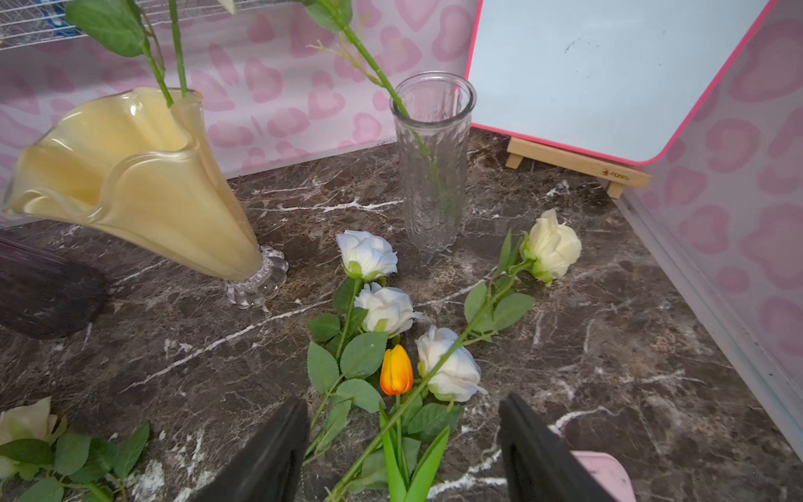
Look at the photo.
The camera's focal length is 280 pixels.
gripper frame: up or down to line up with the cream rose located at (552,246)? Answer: down
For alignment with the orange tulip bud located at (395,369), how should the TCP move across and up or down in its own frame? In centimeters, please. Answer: 0.4 centimeters left, 14.2 centimeters down
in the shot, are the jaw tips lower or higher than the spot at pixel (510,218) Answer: lower
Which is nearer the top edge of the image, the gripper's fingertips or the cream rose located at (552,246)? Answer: the cream rose located at (552,246)
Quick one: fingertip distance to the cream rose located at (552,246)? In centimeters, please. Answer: 29.7 centimeters
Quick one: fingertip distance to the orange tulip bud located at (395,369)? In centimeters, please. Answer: 20.3 centimeters
